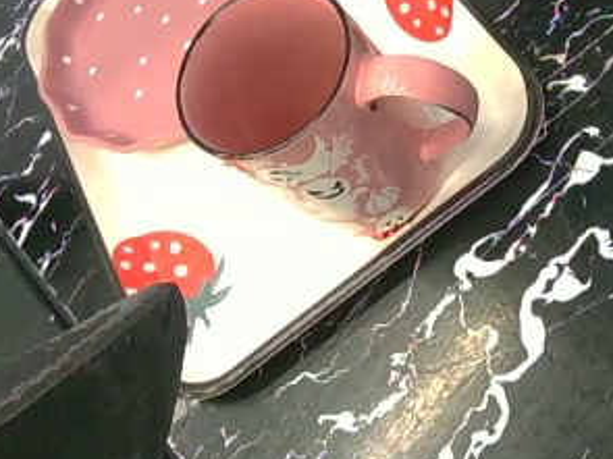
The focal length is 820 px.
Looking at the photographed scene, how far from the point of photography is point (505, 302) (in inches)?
15.39

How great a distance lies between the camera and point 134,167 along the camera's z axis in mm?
535

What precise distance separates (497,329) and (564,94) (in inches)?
5.03

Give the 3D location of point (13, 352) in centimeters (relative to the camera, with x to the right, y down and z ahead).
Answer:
(-18.0, 7.6, 54.2)

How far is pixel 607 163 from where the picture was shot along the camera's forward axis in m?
0.386

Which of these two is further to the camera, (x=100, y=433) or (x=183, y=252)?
(x=183, y=252)

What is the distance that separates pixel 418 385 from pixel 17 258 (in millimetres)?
304

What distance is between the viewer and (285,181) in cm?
36.3

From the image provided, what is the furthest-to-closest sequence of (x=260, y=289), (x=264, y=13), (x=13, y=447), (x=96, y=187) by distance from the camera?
(x=96, y=187) > (x=260, y=289) > (x=264, y=13) > (x=13, y=447)

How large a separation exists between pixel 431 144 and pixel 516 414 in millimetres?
133

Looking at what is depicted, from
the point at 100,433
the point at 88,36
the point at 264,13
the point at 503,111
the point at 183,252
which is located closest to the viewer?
the point at 100,433

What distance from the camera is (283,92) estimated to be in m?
0.401

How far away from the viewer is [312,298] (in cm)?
43.8

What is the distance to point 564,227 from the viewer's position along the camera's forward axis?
15.27 inches

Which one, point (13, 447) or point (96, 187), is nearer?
point (13, 447)

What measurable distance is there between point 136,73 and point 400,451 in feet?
1.009

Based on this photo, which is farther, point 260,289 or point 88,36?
point 88,36

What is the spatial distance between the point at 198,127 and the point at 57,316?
22.6 cm

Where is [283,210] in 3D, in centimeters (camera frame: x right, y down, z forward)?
(-1.2, -1.1, 47.0)

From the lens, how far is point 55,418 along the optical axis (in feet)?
0.340

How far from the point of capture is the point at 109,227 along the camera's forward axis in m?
0.525

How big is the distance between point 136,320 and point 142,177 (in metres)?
0.409

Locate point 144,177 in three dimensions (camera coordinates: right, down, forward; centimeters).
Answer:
(-10.0, -3.3, 52.9)
